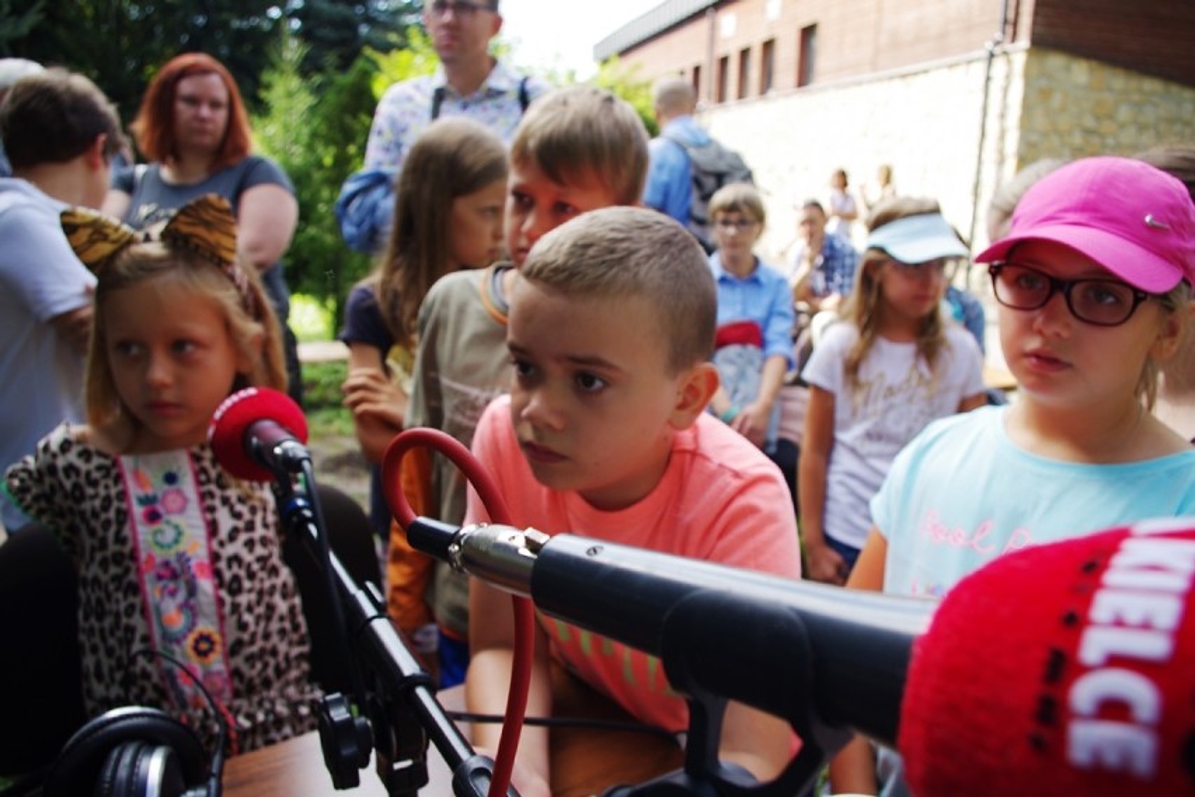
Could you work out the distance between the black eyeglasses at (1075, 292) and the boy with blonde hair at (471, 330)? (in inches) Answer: Around 27.1 inches, point to point.
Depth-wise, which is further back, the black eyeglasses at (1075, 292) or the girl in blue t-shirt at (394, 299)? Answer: The more distant is the girl in blue t-shirt.
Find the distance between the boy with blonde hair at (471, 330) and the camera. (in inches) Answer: Estimated at 56.0 inches.
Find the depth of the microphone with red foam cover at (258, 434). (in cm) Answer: Roughly 92.3 centimetres.
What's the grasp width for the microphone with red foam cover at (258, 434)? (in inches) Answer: Just about 3.0 inches.
